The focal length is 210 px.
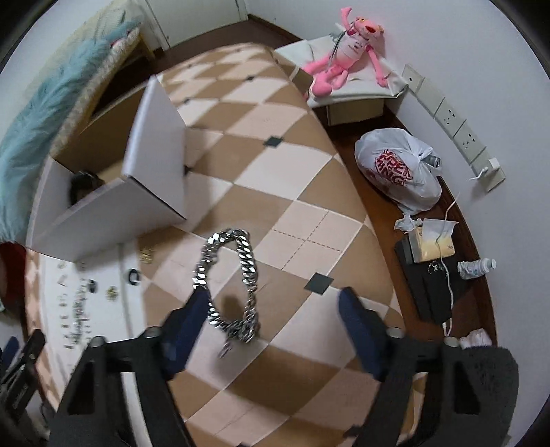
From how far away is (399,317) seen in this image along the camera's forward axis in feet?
0.393

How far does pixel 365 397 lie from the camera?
0.339 feet

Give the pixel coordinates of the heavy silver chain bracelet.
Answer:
(229, 275)

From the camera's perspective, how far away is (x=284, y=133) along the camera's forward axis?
6.78 inches

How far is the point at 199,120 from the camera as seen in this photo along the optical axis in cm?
19.6

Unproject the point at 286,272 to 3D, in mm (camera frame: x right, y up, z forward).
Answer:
(9, -25, 138)

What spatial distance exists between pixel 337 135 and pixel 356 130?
0.083 meters

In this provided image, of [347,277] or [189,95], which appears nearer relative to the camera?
[347,277]

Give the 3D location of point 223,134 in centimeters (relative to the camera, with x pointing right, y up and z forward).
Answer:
(-4.8, 9.5, 18.3)

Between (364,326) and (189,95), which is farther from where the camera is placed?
(189,95)

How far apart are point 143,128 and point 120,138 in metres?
0.113

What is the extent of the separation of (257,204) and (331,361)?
122mm

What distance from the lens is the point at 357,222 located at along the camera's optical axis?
0.140 metres

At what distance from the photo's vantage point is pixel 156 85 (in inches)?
5.03

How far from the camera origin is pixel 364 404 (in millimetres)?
102

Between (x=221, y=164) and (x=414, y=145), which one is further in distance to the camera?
(x=414, y=145)

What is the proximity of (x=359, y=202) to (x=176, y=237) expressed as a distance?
14.3cm

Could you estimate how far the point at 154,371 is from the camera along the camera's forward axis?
0.051 m
